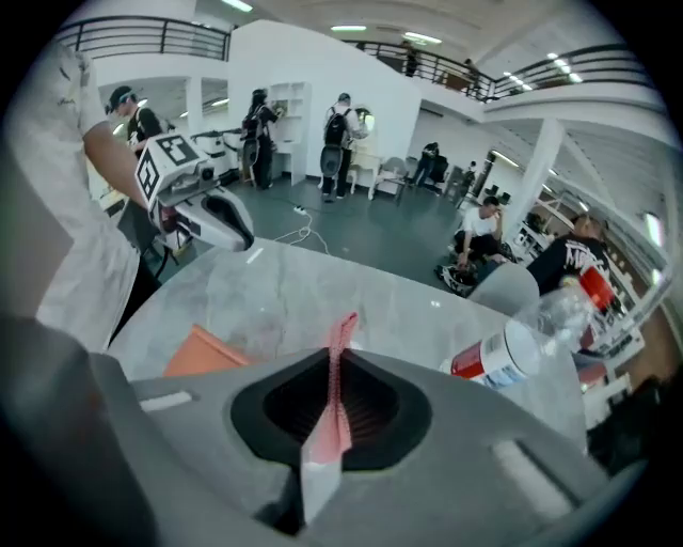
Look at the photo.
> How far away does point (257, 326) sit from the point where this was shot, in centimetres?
21.8 centimetres
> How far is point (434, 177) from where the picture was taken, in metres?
3.676 metres
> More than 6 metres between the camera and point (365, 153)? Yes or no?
no
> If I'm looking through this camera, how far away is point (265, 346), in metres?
0.199 metres
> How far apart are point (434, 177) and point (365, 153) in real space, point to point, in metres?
2.511 metres
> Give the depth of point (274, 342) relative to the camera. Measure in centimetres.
20.6 centimetres
